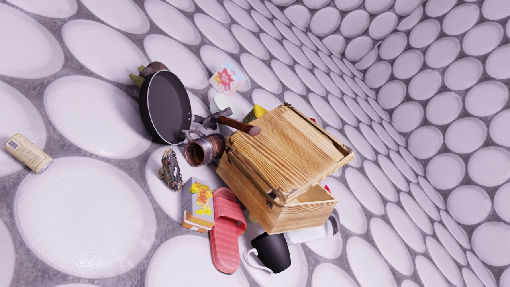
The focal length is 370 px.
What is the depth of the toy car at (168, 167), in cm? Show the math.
Edges: (166, 150), (178, 191)
Actual size: about 10.5 cm
Apparent size = sqrt((178 - 166)^2 + (191 - 150)^2) = 43 px
Distance from the camera = focal length * actual size / apparent size = 370 * 10.5 / 43 = 90.3 cm
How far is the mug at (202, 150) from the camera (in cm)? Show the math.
Edges: (184, 147), (225, 147)
Actual size: about 11.6 cm
Apparent size = 225 - 184 = 41 px
Distance from the camera = focal length * actual size / apparent size = 370 * 11.6 / 41 = 104.7 cm
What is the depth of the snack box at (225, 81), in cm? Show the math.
Edges: (238, 67), (216, 90)
Actual size: about 12.1 cm
Apparent size = sqrt((238 - 216)^2 + (90 - 67)^2) = 32 px
Distance from the camera = focal length * actual size / apparent size = 370 * 12.1 / 32 = 139.9 cm
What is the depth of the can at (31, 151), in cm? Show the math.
Edges: (9, 138), (47, 168)
Actual size: about 9.3 cm
Apparent size = sqrt((47 - 9)^2 + (168 - 138)^2) = 48 px
Distance from the camera = focal length * actual size / apparent size = 370 * 9.3 / 48 = 71.7 cm
